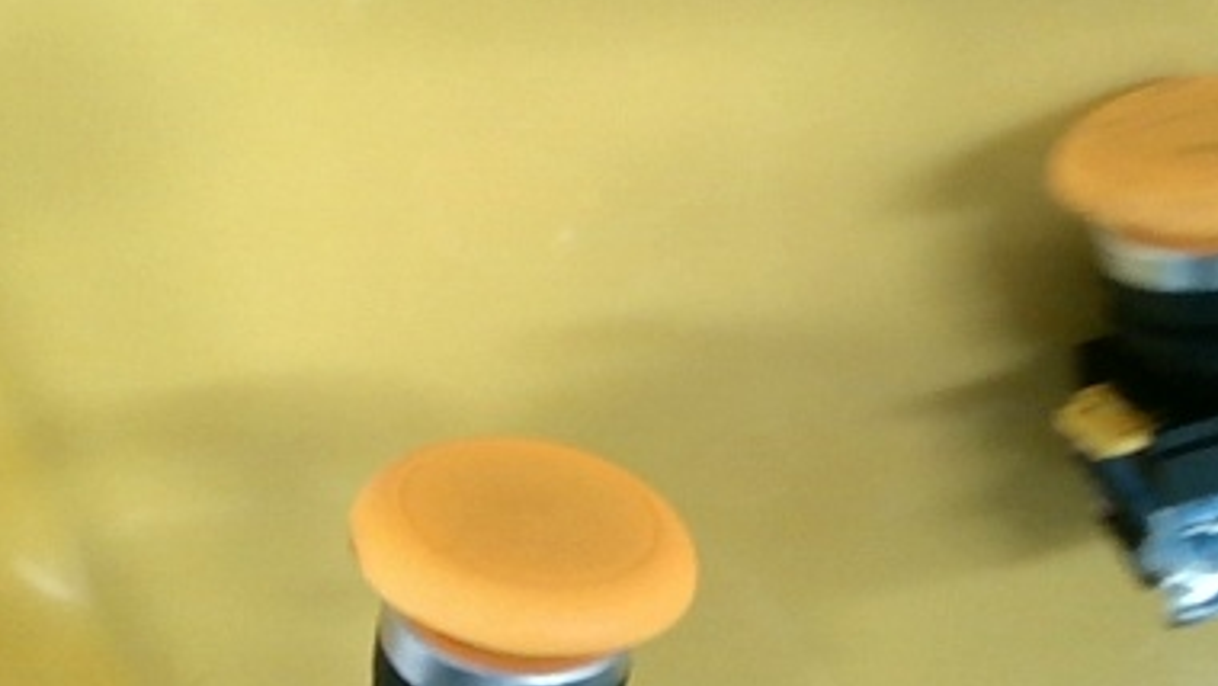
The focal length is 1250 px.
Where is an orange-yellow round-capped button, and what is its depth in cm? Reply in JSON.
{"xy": [524, 549], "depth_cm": 12.8}
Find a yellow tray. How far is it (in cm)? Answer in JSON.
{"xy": [152, 78], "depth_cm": 17.8}
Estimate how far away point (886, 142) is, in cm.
19.1
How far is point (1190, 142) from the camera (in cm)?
17.3
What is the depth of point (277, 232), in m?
0.190
